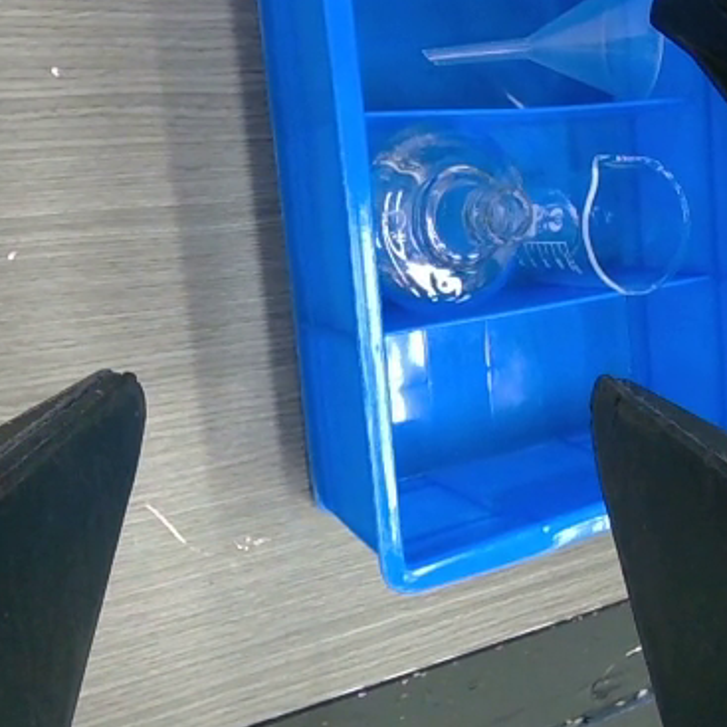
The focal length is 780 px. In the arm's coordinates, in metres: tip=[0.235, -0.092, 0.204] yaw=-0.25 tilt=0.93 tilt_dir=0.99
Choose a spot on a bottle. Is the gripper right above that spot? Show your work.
Bottle: at (452, 216)
Going straight down, the gripper lands at: (180, 328)
Offset right in the image ≈ 0.091 m
Offset up in the image ≈ 0.044 m
Image right, in the arm's axes = (cos(yaw), sin(yaw)) = (cos(-0.25), sin(-0.25)) = (0.969, -0.247)
Image up, in the arm's axes = (-sin(yaw), cos(yaw)) = (0.247, 0.969)
Move = offset right * image right + offset up * image up = 0.091 * (0.969, -0.247) + 0.044 * (0.247, 0.969) = (0.099, 0.020) m
Target = tip + move = (0.235, -0.092) + (0.099, 0.020) = (0.334, -0.072) m
Distance to move = sqrt(0.099^2 + 0.020^2) = 0.101 m
Lined up (within 0.02 m)? 0.101 >= 0.02, so no
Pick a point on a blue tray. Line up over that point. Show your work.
Blue tray: at (448, 416)
Going straight down, the gripper lands at: (180, 328)
Offset right in the image ≈ 0.127 m
Offset up in the image ≈ -0.046 m
Image right, in the arm's axes = (cos(yaw), sin(yaw)) = (cos(-0.25), sin(-0.25)) = (0.969, -0.247)
Image up, in the arm's axes = (-sin(yaw), cos(yaw)) = (0.247, 0.969)
Move = offset right * image right + offset up * image up = 0.127 * (0.969, -0.247) + (-0.046) * (0.247, 0.969) = (0.112, -0.076) m
Target = tip + move = (0.235, -0.092) + (0.112, -0.076) = (0.347, -0.168) m
Distance to move = sqrt(0.112^2 + (-0.076)^2) = 0.135 m
Already lined up (within 0.02 m)? 0.135 >= 0.02, so no
